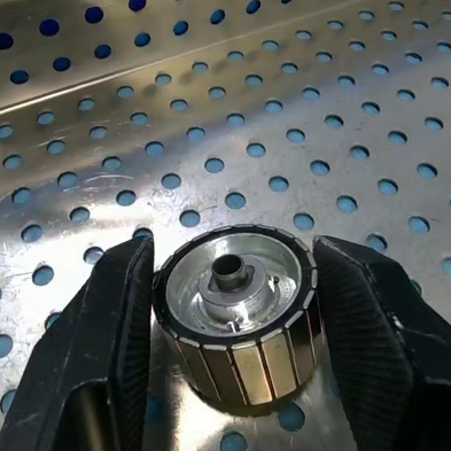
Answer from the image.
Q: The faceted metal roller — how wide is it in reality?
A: ~1.3 inches.
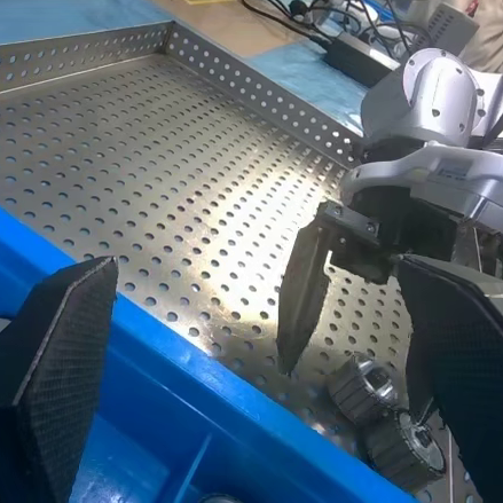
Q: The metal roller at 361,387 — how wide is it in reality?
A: ~1.4 inches.
